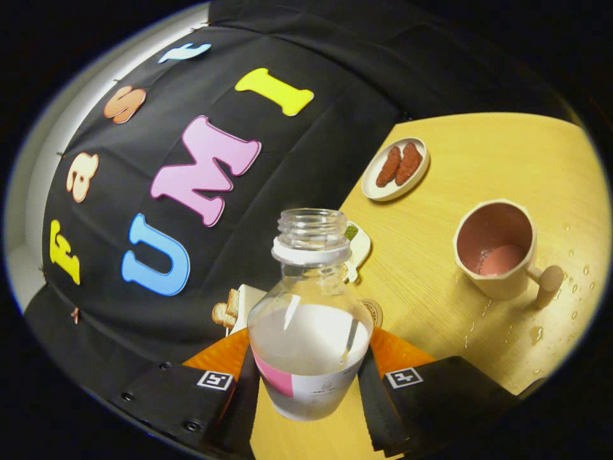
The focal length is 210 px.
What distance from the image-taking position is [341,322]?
85 millimetres

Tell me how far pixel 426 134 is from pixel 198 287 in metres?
0.95

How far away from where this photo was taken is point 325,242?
8.6 cm

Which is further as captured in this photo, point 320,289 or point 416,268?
point 416,268

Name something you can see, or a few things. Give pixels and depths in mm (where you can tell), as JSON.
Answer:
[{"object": "round coaster", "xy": [372, 312]}, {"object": "wooden table", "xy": [472, 166], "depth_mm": 273}, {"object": "clear uncapped bottle", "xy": [308, 319]}, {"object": "beige cup", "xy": [497, 248]}, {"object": "white dish", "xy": [357, 248], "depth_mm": 441}]

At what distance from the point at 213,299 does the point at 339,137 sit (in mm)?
819

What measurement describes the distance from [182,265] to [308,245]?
719 mm

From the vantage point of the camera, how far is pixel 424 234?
0.32 m

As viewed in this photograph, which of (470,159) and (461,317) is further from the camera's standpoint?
(470,159)

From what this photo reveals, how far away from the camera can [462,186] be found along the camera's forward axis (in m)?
0.28

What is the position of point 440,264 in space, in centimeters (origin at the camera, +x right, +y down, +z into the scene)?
(18.9, 5.5, 24.9)

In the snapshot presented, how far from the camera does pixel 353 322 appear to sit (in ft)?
0.28

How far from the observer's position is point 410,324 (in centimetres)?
22.9

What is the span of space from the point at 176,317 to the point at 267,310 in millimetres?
842

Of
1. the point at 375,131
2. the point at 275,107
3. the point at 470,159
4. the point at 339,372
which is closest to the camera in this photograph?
the point at 339,372

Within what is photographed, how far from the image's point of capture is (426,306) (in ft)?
0.74

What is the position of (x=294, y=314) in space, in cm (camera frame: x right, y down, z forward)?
(-0.6, 4.4, 8.7)

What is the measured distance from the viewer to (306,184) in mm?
682
